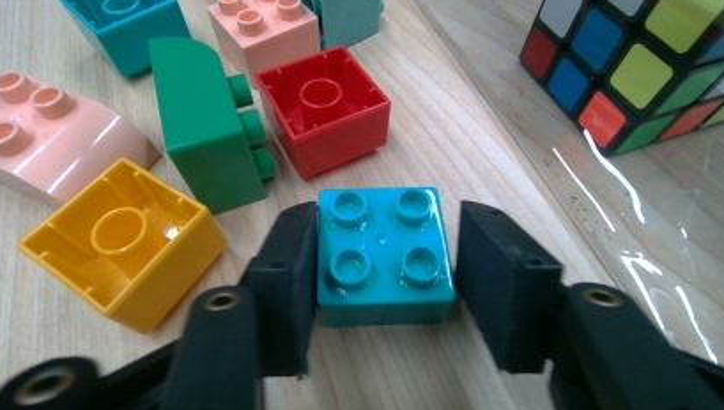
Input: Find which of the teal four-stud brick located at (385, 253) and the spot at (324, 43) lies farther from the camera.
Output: the spot at (324, 43)
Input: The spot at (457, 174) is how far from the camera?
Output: about 12.9 cm
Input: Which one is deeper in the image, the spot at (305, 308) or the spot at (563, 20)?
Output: the spot at (563, 20)
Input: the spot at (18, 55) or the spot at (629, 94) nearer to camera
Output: the spot at (629, 94)
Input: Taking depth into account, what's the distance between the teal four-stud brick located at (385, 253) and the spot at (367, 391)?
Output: about 3.6 cm
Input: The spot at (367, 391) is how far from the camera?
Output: about 9.3 cm
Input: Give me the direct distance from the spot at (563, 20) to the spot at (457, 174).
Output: about 6.3 cm
